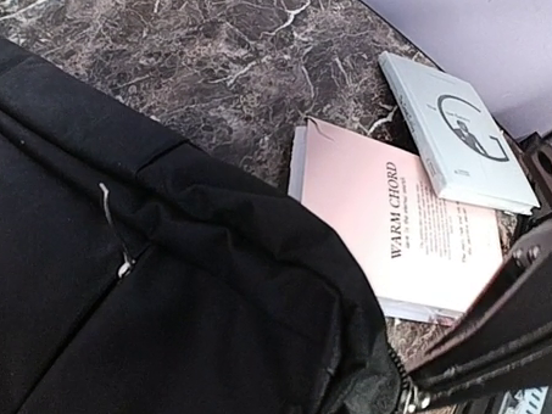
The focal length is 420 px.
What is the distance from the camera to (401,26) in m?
0.595

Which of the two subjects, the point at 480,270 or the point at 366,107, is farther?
the point at 366,107

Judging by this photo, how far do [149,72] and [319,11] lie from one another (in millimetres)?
246

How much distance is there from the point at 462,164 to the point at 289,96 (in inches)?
7.30

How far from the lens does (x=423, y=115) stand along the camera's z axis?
1.344ft

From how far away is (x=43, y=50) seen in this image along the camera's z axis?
1.080 ft

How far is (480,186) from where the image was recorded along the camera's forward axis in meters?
0.370

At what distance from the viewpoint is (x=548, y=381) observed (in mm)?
94

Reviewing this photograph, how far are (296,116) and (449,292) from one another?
0.718 ft

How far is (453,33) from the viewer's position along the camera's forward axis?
559 millimetres

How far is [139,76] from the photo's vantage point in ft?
1.170

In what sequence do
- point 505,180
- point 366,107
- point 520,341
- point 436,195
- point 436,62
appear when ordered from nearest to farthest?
1. point 520,341
2. point 436,195
3. point 505,180
4. point 366,107
5. point 436,62

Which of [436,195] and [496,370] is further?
[436,195]

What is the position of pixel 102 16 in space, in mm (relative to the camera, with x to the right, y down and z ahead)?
(-177, -189, 367)

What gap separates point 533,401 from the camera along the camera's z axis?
1.209 ft

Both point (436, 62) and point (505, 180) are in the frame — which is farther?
point (436, 62)

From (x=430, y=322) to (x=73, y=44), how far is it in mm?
426

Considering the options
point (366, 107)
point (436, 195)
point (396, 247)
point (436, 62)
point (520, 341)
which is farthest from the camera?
point (436, 62)

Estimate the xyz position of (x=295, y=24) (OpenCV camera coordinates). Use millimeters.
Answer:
(21, -214, 461)

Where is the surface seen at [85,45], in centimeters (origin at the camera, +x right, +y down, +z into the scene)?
(-18.2, -15.0, 34.8)

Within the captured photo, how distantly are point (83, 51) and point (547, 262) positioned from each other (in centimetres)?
39.0

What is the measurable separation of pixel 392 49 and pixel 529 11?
8.60 inches

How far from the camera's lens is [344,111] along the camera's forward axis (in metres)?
0.431
